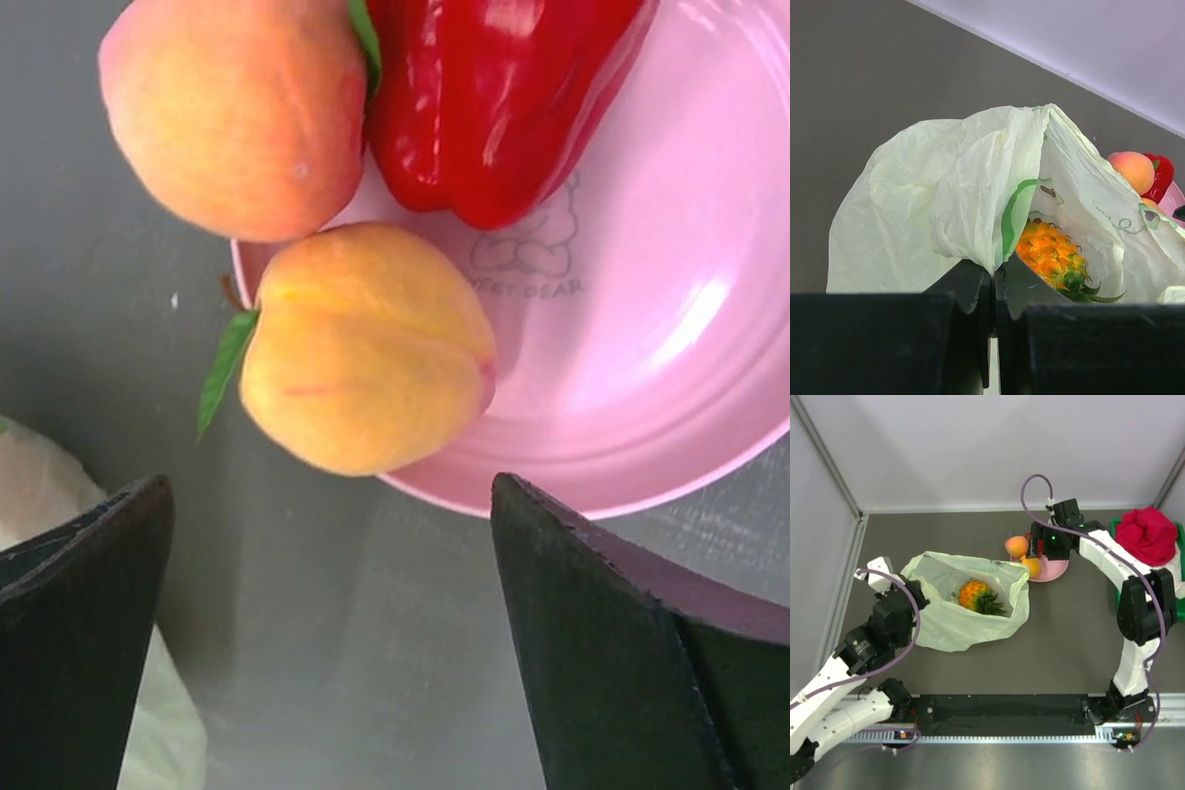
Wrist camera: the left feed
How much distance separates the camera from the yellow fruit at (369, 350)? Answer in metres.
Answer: 0.171
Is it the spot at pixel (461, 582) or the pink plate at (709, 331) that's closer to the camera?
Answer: pink plate at (709, 331)
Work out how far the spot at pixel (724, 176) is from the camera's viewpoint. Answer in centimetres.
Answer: 20.1
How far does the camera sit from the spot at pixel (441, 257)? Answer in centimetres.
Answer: 19.4
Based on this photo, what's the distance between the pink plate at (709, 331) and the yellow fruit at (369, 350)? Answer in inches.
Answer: 4.6
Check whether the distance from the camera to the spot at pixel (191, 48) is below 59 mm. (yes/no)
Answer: No
